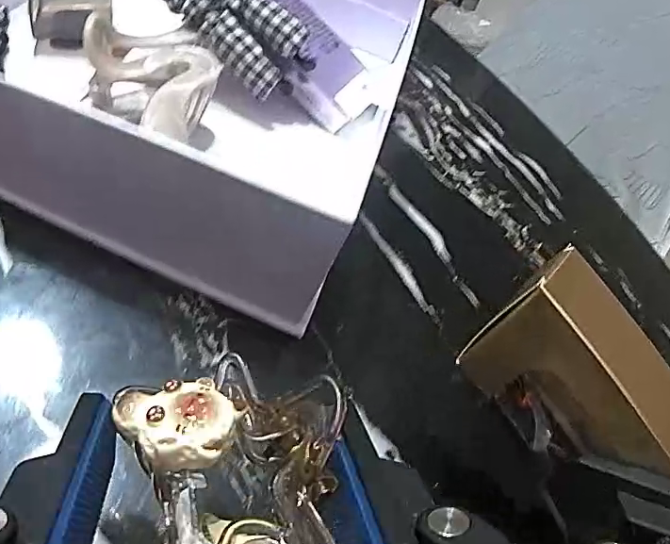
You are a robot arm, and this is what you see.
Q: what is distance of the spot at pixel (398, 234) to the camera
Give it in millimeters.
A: about 260 millimeters
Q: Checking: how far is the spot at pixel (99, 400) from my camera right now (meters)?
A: about 0.104 meters
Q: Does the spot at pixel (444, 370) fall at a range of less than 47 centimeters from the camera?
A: yes
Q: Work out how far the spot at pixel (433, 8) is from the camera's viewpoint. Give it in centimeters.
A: about 172.4 centimeters
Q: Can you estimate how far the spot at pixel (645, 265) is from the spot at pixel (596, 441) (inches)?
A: about 9.0 inches
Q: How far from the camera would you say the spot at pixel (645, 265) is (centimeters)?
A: about 32.9 centimeters
